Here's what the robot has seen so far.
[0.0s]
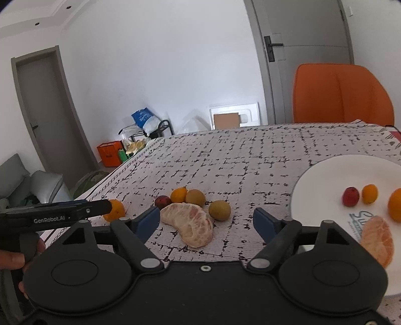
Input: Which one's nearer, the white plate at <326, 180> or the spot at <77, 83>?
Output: the white plate at <326, 180>
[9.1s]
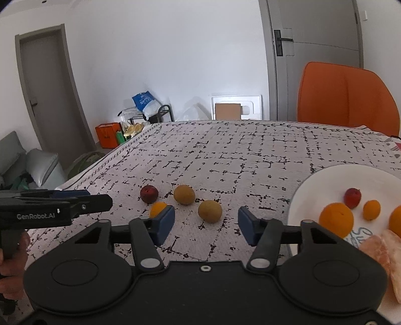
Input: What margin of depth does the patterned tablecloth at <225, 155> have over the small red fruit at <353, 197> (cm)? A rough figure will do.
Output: approximately 16 centimetres
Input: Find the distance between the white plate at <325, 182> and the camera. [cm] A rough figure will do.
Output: approximately 19 centimetres
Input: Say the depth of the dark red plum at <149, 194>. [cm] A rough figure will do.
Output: approximately 25 centimetres
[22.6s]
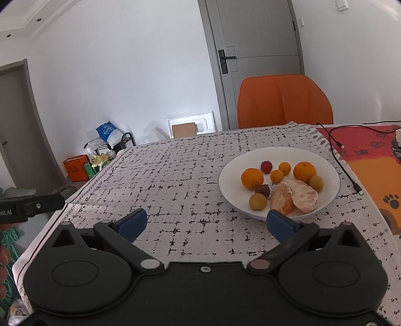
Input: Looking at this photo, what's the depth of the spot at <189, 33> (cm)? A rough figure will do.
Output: approximately 142 centimetres
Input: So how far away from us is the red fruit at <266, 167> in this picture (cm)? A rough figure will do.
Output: approximately 35 centimetres
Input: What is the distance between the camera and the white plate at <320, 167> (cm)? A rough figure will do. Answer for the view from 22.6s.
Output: approximately 29 centimetres
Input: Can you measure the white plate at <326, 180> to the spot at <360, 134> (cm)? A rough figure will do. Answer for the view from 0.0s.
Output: approximately 23 centimetres
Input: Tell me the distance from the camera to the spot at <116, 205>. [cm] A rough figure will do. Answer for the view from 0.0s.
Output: approximately 26 centimetres
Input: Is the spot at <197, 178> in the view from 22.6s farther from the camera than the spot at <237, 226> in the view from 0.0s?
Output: yes
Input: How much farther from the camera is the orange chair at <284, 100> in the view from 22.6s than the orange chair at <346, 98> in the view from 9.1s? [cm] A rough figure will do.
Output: 27 centimetres
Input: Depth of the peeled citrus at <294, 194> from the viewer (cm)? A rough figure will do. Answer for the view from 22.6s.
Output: approximately 25 centimetres
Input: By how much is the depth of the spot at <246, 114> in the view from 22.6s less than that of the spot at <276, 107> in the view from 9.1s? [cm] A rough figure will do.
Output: 76 centimetres
